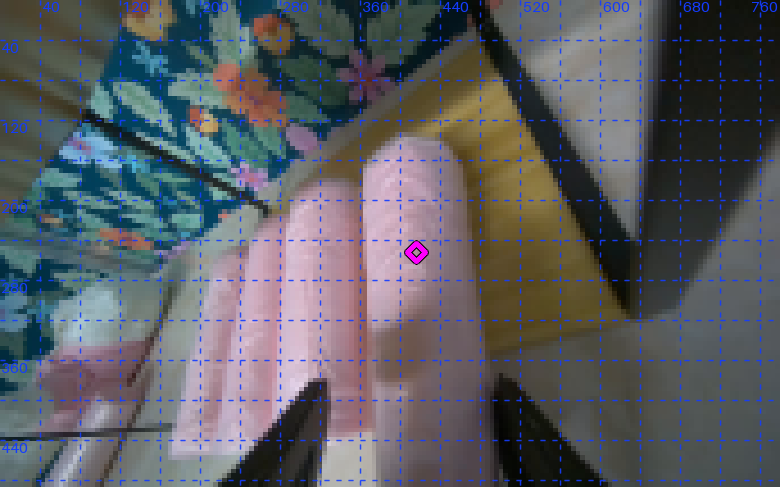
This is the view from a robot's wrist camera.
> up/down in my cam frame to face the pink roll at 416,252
Go up to aim at the pink roll at 416,252.
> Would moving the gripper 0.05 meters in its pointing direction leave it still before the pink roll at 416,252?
No.
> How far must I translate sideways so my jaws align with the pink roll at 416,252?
About 0.004 meters right, I think.
